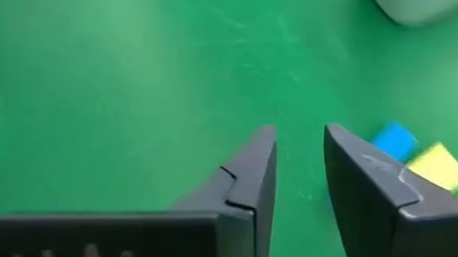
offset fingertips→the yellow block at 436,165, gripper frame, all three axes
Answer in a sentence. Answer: I can touch the yellow block at 436,165 with my fingertips by moving 110 millimetres to the right, 90 millimetres down and 119 millimetres forward.
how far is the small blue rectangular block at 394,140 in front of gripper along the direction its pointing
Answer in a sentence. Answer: Counting only the direction the gripper points, the small blue rectangular block at 394,140 is ahead of the jaw tips by 132 millimetres.
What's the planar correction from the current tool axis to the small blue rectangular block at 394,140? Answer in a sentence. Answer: To center the small blue rectangular block at 394,140 on the tool axis, the gripper moves 81 millimetres to the right and 76 millimetres down.
